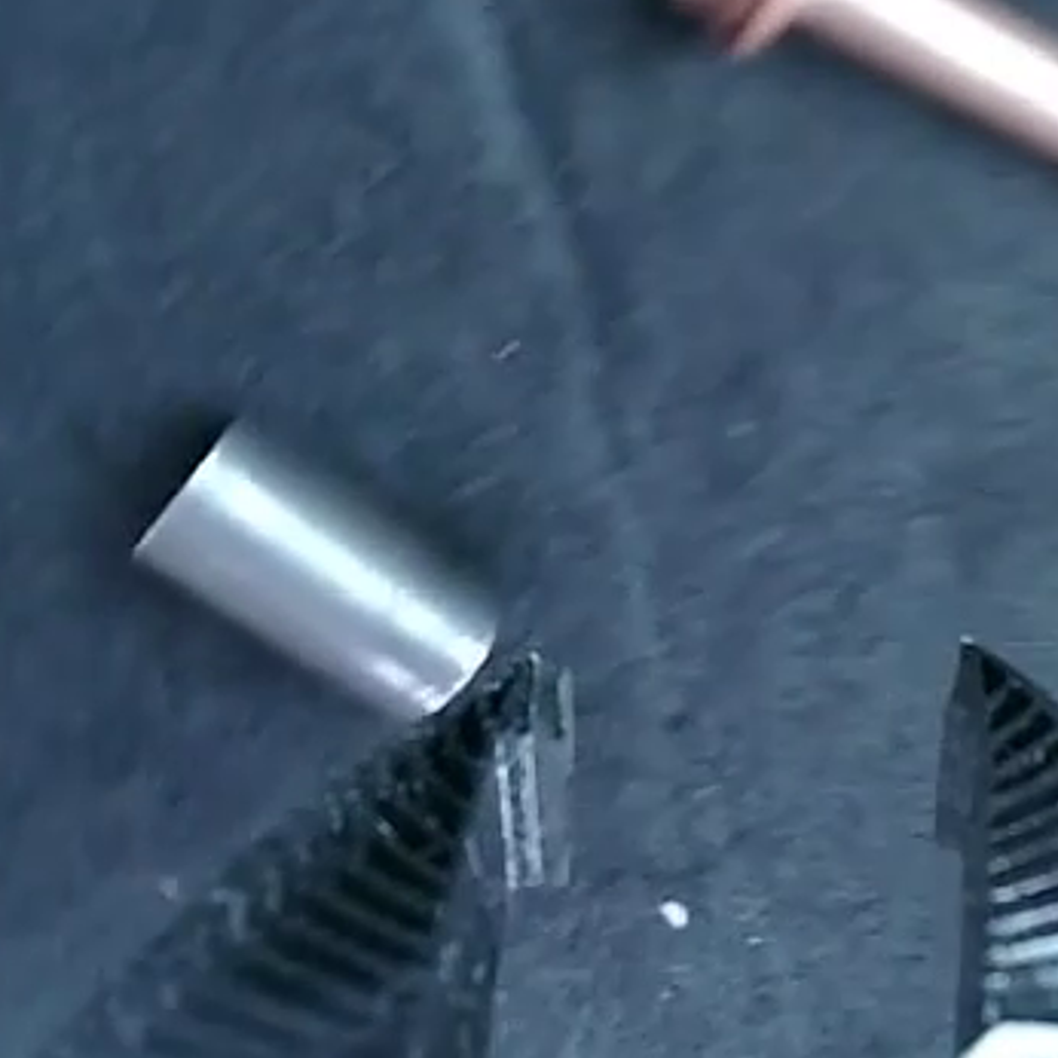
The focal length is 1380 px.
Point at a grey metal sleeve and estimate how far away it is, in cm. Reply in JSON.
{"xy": [279, 545], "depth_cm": 15.2}
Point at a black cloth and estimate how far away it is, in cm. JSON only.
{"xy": [218, 62], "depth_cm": 13.9}
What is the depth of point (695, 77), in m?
0.14
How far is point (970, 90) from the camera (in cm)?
14.5
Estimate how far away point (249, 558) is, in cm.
15.1
